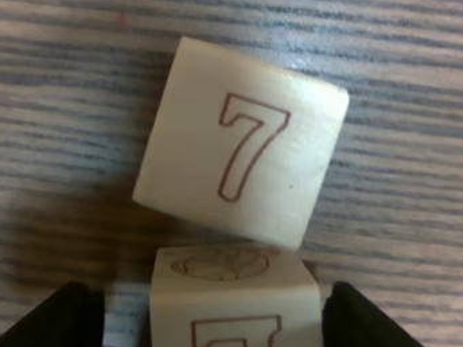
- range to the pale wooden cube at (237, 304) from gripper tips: 2 centimetres
